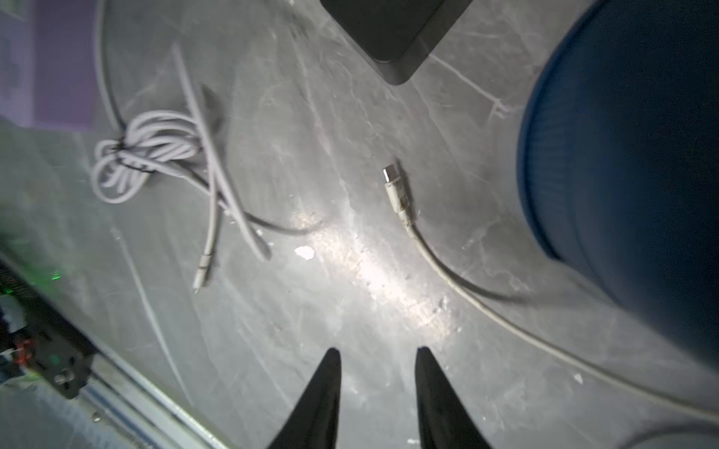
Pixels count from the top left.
Between the point at (302, 250) and the point at (111, 209), the one that lies farther from the camera is the point at (111, 209).
The extra depth of the point at (91, 107) over the point at (541, 424) is 0.03 m.
Between the point at (531, 333) and the point at (582, 27), the one closer to the camera is the point at (582, 27).
The estimated depth of the point at (138, 158) from the camera is 0.16 m.
Going straight from the point at (541, 424) to the point at (531, 333) covers 0.06 m.
The estimated distance from the point at (582, 27) to the point at (91, 107) is 0.31 m.
